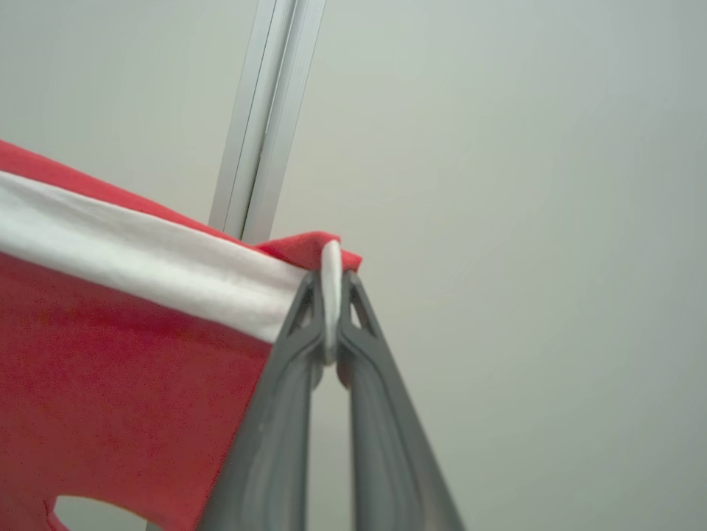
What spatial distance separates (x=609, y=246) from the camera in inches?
15.04

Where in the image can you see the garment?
(49, 355)

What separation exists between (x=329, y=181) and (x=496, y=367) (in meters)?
0.265

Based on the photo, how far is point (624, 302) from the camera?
1.262ft

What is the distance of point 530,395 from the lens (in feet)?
1.280

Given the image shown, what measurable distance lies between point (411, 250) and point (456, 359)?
126 mm

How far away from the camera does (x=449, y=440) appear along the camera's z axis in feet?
1.293

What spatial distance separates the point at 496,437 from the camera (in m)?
0.393

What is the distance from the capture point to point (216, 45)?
383mm

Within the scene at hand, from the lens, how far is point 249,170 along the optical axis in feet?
1.269

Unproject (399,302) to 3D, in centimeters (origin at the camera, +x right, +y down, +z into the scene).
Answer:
(4.9, 3.9, 38.6)

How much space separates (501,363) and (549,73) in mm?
309

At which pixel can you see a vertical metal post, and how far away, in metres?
[263,119], 0.388 metres

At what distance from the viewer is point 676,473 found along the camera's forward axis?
0.394 meters

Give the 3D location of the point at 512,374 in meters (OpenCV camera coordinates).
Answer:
(0.169, 0.115, 0.389)

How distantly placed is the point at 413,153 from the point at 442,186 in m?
0.046
